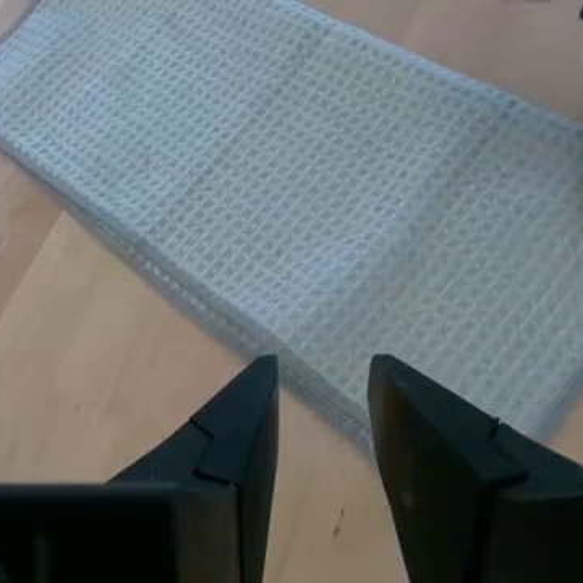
(1) How far must I push the gripper forward so the fingertips line up with the grey towel @ <298, 212>?
Solution: 0.16 meters
